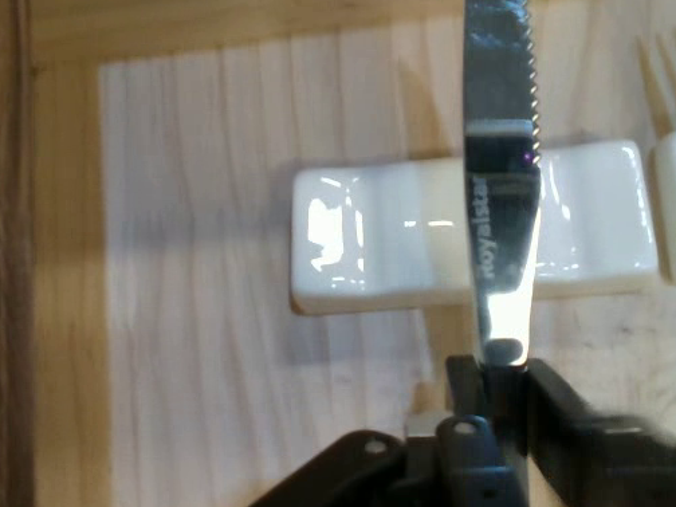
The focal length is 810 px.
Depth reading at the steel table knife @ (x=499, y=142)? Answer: Around 6.7 inches.
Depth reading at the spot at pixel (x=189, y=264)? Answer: Around 10.4 inches.
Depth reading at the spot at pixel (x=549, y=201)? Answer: Around 9.2 inches.
